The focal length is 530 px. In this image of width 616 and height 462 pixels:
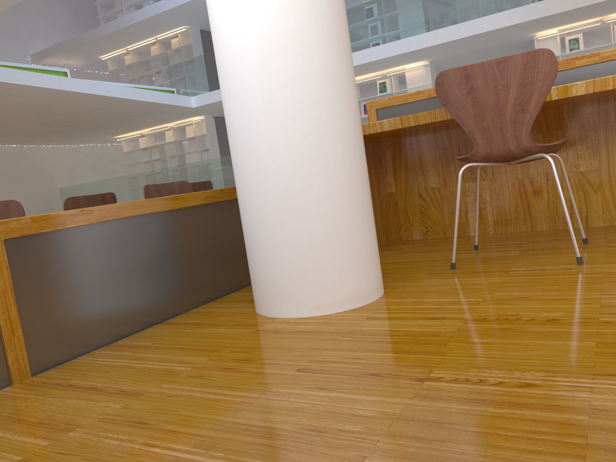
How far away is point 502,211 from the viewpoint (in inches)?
101

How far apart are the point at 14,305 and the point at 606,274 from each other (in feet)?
5.32

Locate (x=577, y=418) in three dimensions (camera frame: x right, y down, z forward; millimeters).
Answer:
(392, 273, 776)

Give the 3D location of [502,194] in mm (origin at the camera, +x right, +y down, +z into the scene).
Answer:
(927, -174, 2550)

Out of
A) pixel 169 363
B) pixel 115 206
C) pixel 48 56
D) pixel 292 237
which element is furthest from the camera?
pixel 48 56

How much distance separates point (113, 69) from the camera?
13.4 metres

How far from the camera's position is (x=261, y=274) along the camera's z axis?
1.62 metres

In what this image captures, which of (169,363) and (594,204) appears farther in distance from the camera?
(594,204)

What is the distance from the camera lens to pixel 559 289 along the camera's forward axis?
147 centimetres

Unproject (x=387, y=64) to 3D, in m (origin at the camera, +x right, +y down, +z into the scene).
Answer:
(1.37, -2.89, 9.24)

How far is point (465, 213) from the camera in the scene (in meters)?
2.65

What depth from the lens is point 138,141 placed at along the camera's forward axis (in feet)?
50.5

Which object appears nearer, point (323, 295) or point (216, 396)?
point (216, 396)

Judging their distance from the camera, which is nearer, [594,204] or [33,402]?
[33,402]

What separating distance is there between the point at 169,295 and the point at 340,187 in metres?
0.72

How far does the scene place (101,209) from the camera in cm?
160

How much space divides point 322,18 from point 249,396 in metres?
1.06

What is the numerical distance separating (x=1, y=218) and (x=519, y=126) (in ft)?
6.80

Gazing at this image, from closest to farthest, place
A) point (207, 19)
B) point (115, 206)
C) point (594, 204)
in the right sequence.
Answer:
point (115, 206)
point (594, 204)
point (207, 19)

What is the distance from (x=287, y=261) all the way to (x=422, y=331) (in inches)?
18.3

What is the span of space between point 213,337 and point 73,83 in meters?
8.48

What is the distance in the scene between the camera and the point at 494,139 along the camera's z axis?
5.92 ft

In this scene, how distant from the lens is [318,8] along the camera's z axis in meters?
1.51
